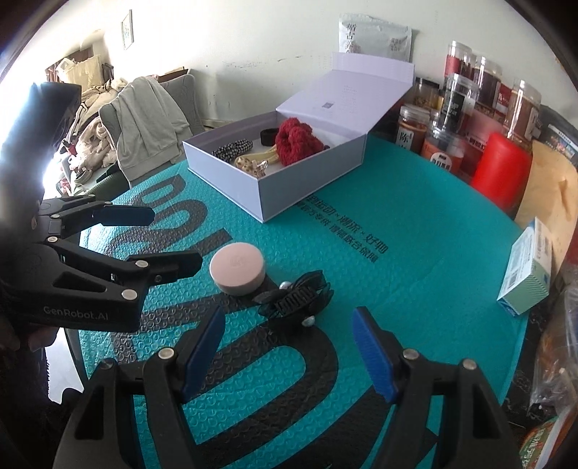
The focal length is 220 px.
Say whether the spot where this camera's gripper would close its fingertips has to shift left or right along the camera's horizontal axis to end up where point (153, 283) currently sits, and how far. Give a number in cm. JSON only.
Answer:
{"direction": "left", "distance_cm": 7.5}

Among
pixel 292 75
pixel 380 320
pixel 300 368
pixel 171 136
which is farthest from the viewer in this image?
pixel 171 136

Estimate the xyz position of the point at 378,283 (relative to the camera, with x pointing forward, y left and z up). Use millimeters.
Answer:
(206, -91, -35)

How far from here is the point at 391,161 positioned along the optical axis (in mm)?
344

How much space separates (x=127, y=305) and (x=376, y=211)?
0.939ft

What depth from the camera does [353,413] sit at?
5.04 inches

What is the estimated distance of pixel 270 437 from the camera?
11.7 cm

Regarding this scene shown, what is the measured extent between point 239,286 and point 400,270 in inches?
6.52

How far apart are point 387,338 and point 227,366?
130 mm

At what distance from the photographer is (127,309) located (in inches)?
2.77

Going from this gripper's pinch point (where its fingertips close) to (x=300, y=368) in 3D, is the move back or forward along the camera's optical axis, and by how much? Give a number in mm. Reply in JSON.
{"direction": "forward", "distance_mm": 27}

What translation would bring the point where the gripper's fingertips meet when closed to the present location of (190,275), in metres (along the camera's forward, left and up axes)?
(0.007, 0.065, 0.018)

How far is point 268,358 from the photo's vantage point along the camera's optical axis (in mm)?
162

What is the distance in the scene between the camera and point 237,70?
2.203 ft

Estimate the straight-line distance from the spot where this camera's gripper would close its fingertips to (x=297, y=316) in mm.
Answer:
37

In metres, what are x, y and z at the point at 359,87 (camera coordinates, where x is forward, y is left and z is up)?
(0.377, -0.161, 0.356)

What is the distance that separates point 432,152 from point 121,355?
0.530 metres

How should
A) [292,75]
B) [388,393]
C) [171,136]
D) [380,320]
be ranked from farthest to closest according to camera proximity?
[171,136] → [292,75] → [380,320] → [388,393]

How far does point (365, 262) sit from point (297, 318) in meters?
0.104

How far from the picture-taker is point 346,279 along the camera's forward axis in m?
0.210

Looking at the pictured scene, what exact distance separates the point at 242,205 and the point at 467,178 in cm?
42.6

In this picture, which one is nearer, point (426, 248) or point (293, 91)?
point (426, 248)

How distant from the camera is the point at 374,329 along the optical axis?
0.091 meters

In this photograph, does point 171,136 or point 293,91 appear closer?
point 293,91

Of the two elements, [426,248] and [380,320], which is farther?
[426,248]

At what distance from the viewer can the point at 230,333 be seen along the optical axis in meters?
0.176

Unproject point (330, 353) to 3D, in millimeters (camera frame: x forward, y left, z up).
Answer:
(164, -35, -85)
